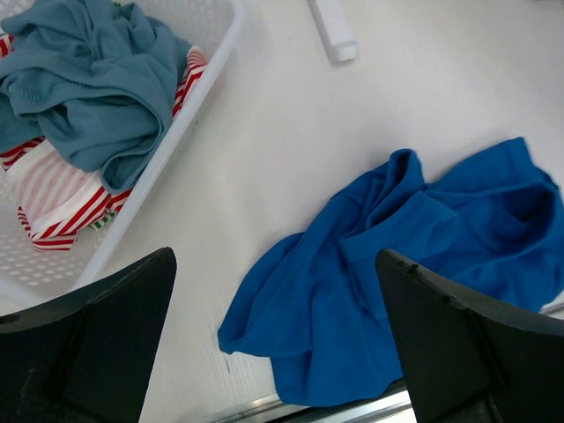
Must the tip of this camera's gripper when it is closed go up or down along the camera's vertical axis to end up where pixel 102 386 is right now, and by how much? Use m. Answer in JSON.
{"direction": "down", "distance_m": 0.026}

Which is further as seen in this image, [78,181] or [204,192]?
[204,192]

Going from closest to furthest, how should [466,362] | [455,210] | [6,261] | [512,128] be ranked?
[466,362], [6,261], [455,210], [512,128]

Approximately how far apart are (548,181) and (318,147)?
25.6 cm

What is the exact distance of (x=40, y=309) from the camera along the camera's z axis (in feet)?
0.27

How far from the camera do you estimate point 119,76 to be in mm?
291

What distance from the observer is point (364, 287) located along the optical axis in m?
0.33

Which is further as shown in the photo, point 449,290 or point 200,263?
point 200,263

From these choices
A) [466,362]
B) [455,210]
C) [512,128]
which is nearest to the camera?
[466,362]

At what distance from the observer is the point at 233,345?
0.35 meters

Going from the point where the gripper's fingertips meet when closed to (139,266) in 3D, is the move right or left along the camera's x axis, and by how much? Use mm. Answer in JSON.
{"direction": "left", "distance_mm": 48}

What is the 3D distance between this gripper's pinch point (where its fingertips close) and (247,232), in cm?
24.3

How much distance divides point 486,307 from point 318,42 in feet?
1.37

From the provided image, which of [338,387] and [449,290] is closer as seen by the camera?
[449,290]

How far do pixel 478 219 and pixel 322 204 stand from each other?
0.539 feet

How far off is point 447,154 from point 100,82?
0.36m

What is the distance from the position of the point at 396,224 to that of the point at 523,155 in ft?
0.59

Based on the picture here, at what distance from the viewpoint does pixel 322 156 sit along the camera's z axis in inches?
15.80

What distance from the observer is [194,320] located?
37.5 cm

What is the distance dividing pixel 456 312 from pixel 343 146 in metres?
0.34

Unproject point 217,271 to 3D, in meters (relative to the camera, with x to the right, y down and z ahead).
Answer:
(-0.074, 0.064, 0.383)

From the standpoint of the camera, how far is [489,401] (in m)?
0.07

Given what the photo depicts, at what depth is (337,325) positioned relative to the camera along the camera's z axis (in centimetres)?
35.0

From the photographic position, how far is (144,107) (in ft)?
1.00

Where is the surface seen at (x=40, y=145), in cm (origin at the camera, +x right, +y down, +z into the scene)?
(-22.4, -6.3, 31.2)

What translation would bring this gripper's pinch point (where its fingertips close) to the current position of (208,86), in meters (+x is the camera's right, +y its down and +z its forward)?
(-0.067, -0.136, 0.164)

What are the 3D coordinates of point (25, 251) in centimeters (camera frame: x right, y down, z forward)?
(-25.4, 3.6, 33.5)
